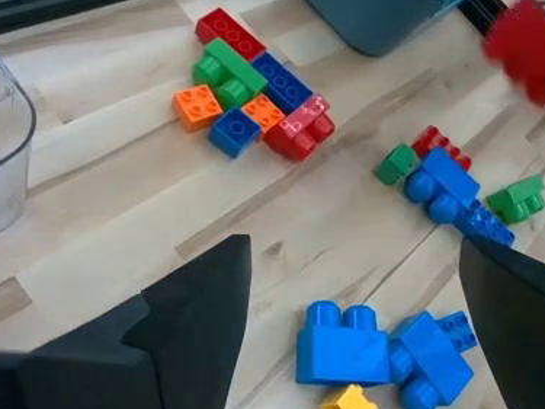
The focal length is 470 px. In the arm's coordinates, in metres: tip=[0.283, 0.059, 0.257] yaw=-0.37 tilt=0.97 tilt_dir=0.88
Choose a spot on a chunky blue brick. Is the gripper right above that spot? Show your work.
Chunky blue brick: at (342, 342)
Where the gripper would land: (162, 386)
Error right in the picture ≈ 0.119 m
Error up in the picture ≈ 0.032 m
Picture right, in the arm's axes = (cos(yaw), sin(yaw)) = (cos(-0.37), sin(-0.37)) = (0.932, -0.362)
Picture up, in the arm's axes = (-sin(yaw), cos(yaw)) = (0.362, 0.932)
Move = error right * picture right + error up * picture up = 0.119 * (0.932, -0.362) + 0.032 * (0.362, 0.932) = (0.122, -0.013) m
New position = tip + move = (0.283, 0.059) + (0.122, -0.013) = (0.405, 0.046) m
Length of the move = sqrt(0.122^2 + (-0.013)^2) = 0.123 m
Lined up (within 0.02 m)? 0.123 >= 0.02, so no
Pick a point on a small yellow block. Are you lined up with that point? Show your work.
Small yellow block: at (355, 406)
Where the gripper would land: (162, 386)
Error right in the picture ≈ 0.129 m
Error up in the picture ≈ -0.010 m
Picture right, in the arm's axes = (cos(yaw), sin(yaw)) = (cos(-0.37), sin(-0.37)) = (0.932, -0.362)
Picture up, in the arm's axes = (-sin(yaw), cos(yaw)) = (0.362, 0.932)
Move = error right * picture right + error up * picture up = 0.129 * (0.932, -0.362) + (-0.010) * (0.362, 0.932) = (0.117, -0.056) m
New position = tip + move = (0.283, 0.059) + (0.117, -0.056) = (0.400, 0.003) m
Length of the move = sqrt(0.117^2 + (-0.056)^2) = 0.130 m
Lined up (within 0.02 m)? 0.130 >= 0.02, so no
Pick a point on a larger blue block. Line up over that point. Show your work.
Larger blue block: at (432, 371)
Where the gripper would land: (162, 386)
Error right in the picture ≈ 0.199 m
Error up in the picture ≈ 0.018 m
Picture right, in the arm's axes = (cos(yaw), sin(yaw)) = (cos(-0.37), sin(-0.37)) = (0.932, -0.362)
Picture up, in the arm's axes = (-sin(yaw), cos(yaw)) = (0.362, 0.932)
Move = error right * picture right + error up * picture up = 0.199 * (0.932, -0.362) + 0.018 * (0.362, 0.932) = (0.192, -0.055) m
New position = tip + move = (0.283, 0.059) + (0.192, -0.055) = (0.475, 0.004) m
Length of the move = sqrt(0.192^2 + (-0.055)^2) = 0.200 m
Lined up before the move (within 0.02 m)? 0.200 >= 0.02, so no
